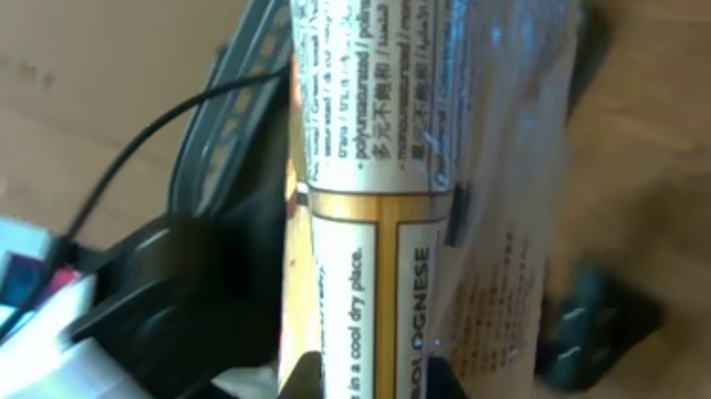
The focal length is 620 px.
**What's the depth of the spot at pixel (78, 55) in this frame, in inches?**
Around 32.2in

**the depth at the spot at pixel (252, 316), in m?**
Around 0.275m

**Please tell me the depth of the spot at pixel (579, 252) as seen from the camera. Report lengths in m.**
Around 0.492m

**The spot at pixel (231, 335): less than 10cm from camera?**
No

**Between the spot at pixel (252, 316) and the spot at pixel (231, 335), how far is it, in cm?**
Around 1.2cm

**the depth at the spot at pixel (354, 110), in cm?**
Around 6.5cm

